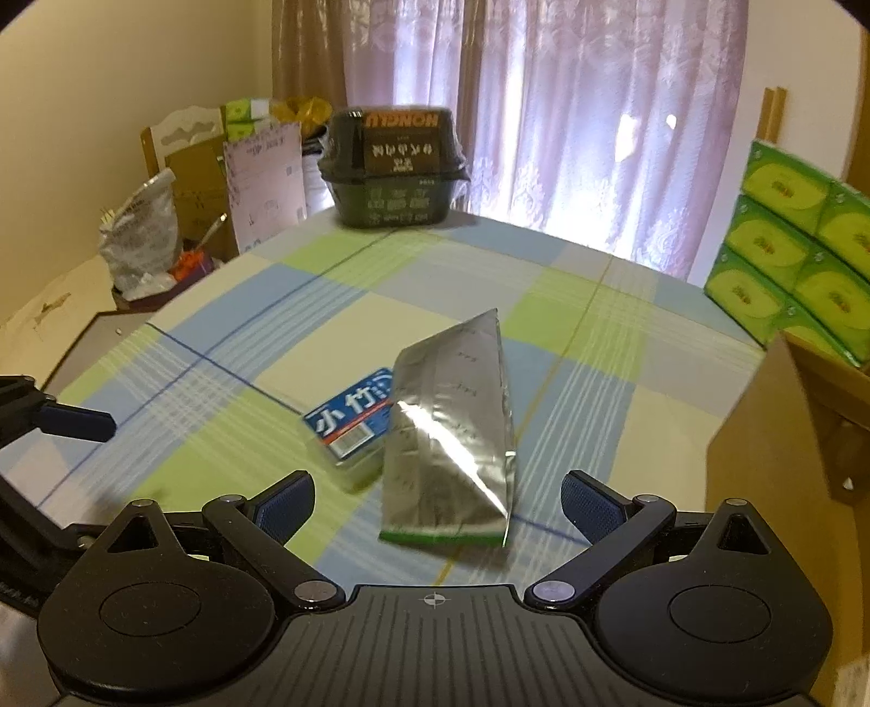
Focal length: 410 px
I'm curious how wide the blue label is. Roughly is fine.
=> 2 inches.
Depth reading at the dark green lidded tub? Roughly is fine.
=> 19 inches.
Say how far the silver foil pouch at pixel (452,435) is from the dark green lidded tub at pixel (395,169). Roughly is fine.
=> 16 inches.
